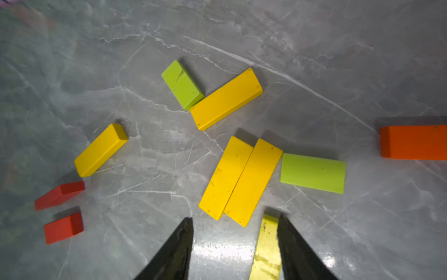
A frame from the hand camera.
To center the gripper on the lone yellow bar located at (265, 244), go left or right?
Going by the photo, right.
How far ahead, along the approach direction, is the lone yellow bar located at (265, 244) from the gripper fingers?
Roughly 4.0 centimetres ahead of the tips.
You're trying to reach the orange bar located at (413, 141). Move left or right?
Right.
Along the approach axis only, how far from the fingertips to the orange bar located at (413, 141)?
Approximately 6.5 centimetres.
